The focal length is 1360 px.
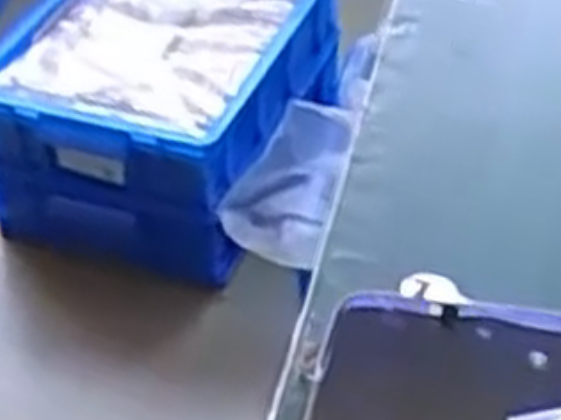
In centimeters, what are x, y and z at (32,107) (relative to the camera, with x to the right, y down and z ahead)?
(-27.1, -11.2, 149.3)

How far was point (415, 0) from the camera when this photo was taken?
0.590 meters

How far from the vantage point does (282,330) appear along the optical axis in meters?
1.507

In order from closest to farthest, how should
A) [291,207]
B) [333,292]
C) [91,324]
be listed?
[333,292]
[291,207]
[91,324]

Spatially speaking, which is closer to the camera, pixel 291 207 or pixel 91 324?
pixel 291 207

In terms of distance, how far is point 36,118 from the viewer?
1.477 metres

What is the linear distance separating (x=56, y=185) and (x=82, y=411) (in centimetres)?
26.0

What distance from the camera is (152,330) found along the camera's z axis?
1.567 metres

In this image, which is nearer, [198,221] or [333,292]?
[333,292]

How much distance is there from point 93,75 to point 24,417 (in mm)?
391

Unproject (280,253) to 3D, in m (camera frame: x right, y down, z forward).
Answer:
(0.000, 0.045, 1.411)

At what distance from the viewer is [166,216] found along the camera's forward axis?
150.2 centimetres

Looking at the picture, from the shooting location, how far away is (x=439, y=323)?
429 mm

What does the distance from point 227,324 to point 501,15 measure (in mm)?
1001

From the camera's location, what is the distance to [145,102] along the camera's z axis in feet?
4.964

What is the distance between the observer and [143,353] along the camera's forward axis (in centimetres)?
155.4

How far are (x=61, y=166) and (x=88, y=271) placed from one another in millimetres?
149

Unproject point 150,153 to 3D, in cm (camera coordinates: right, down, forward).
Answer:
(-13.9, -6.0, 145.6)

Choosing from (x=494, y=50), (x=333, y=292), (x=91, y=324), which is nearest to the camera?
(x=333, y=292)

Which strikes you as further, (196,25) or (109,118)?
(196,25)

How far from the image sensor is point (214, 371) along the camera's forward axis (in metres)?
1.515

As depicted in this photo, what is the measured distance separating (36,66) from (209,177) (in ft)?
0.885

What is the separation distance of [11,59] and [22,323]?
0.307 meters
